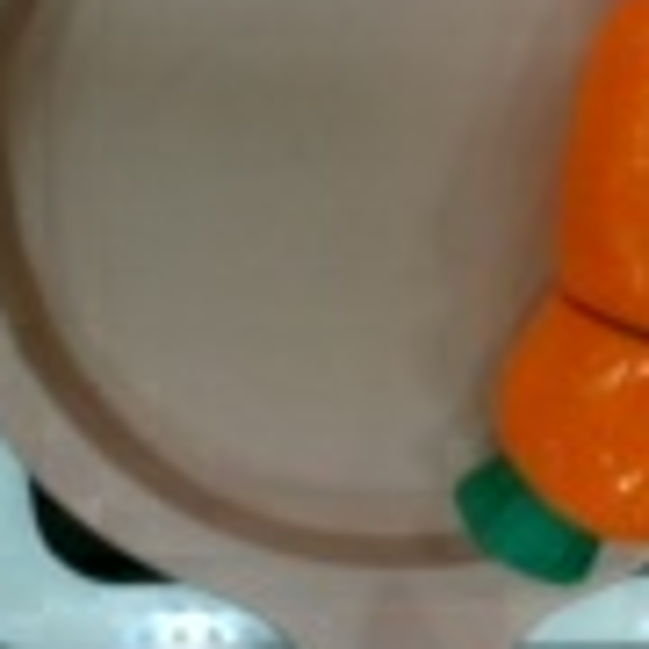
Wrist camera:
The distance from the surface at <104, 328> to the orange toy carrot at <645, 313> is 3 inches.
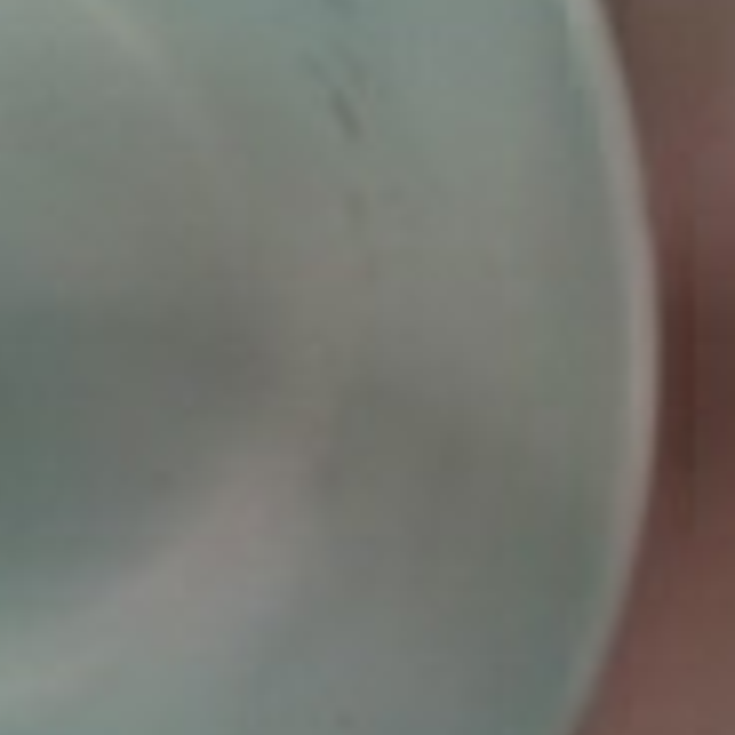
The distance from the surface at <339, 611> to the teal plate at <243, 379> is 1 inch.
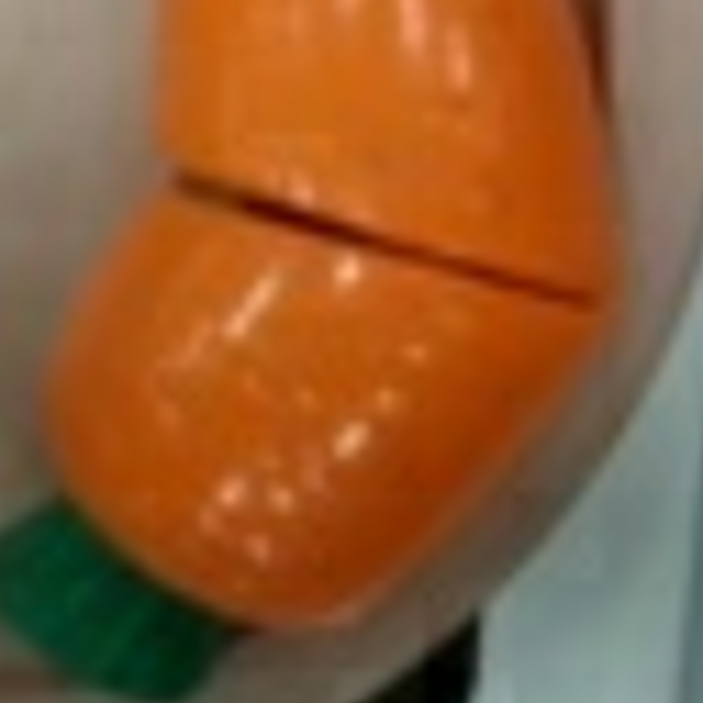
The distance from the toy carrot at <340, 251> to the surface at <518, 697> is 3 inches.
